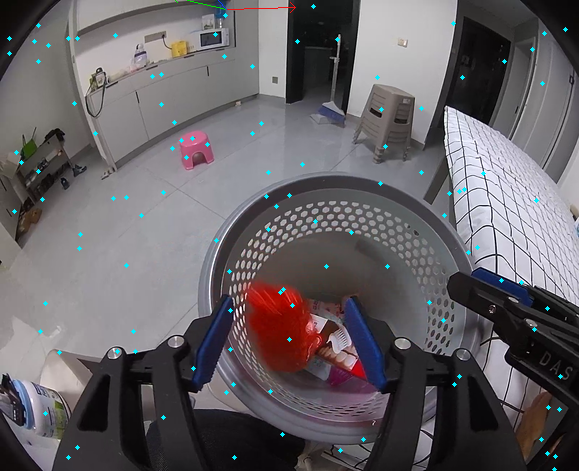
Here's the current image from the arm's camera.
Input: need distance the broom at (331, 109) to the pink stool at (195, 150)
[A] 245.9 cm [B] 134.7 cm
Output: B
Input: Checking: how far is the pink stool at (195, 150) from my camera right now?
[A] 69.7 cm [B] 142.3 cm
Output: B
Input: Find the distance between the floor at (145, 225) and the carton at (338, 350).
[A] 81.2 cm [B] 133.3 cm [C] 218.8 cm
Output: B
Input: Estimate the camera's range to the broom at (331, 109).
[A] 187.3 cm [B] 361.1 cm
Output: A
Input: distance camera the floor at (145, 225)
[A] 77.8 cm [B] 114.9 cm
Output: B
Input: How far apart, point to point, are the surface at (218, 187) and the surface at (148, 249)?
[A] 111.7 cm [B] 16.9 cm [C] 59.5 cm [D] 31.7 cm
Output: C
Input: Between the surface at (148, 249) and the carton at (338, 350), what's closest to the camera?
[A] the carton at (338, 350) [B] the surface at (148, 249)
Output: A
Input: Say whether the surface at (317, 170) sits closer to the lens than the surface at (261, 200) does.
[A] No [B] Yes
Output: A
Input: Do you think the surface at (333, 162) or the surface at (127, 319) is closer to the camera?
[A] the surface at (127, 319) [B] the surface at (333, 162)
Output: A
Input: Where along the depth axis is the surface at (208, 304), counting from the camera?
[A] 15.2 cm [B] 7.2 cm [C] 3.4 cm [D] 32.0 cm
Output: A
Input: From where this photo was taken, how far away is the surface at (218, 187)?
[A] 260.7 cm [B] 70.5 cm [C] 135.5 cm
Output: C
